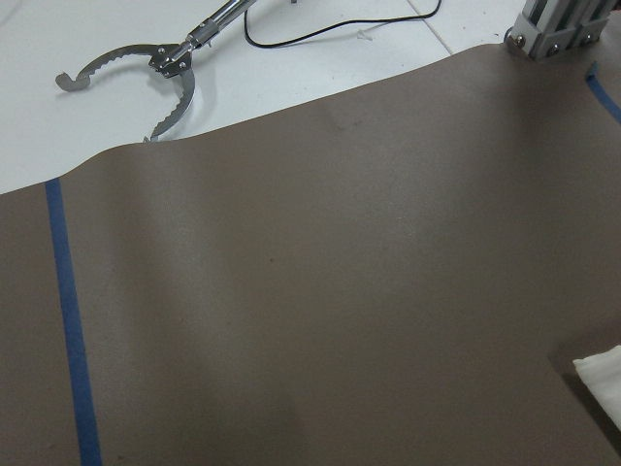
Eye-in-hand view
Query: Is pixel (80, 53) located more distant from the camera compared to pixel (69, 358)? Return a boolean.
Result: True
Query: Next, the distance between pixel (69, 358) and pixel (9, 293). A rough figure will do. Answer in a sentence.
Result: distance from pixel (69, 358) to pixel (9, 293) is roughly 6 centimeters
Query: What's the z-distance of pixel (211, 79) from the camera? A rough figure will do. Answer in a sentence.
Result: Judging by eye, pixel (211, 79) is 51 centimeters from the camera.
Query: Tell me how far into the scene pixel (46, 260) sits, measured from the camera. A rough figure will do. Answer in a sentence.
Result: From the viewpoint of this photo, pixel (46, 260) is 28 centimeters away.
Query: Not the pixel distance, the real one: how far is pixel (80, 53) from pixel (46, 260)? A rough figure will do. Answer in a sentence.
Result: Going straight from pixel (80, 53) to pixel (46, 260) covers 35 centimeters.
